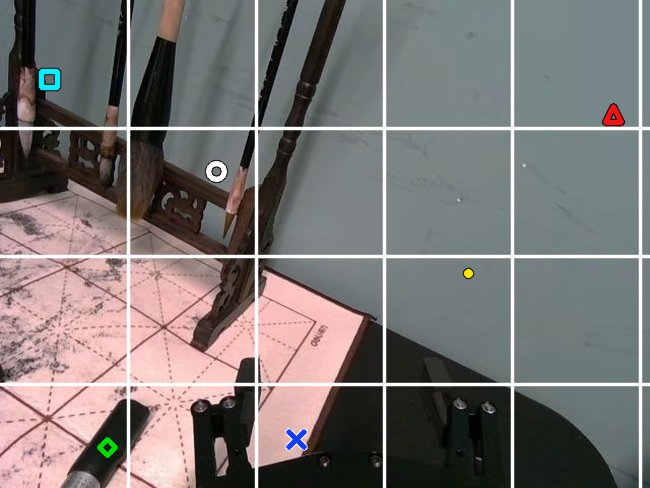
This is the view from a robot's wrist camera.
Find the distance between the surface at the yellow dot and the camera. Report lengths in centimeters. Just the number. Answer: 39.7
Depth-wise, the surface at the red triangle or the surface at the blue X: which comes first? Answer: surface at the blue X
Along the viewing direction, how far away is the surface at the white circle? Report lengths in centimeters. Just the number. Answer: 43.6
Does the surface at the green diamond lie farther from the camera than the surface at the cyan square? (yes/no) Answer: No.
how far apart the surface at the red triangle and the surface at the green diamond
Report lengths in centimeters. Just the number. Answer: 42.3
